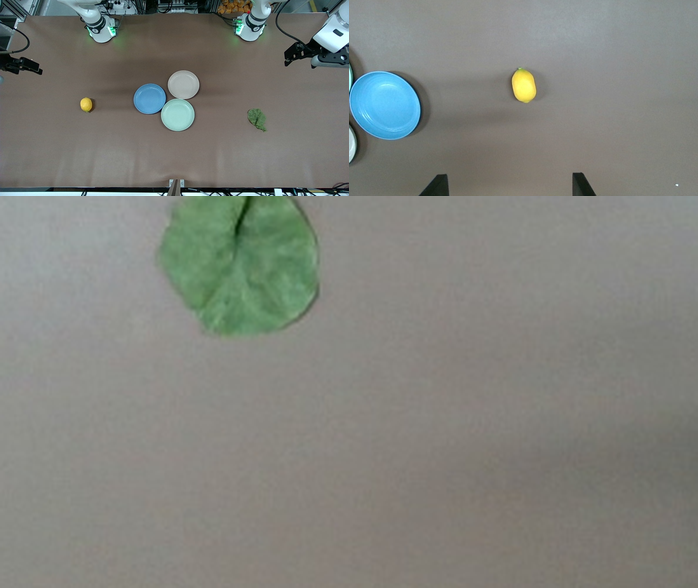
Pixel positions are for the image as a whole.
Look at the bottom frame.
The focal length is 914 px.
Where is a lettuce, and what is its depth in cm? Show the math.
Location: (238, 253)
Edge pixels: (165, 232), (313, 232)
Size in pixels = 313 - 165 = 148 px
True size ~ 10.0 cm
Distance = focal length * true size / size in pixels = 914 * 10.0 / 148 = 61.8 cm
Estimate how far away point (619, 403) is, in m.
0.63
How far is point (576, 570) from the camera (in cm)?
64.2
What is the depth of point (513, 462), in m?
0.63
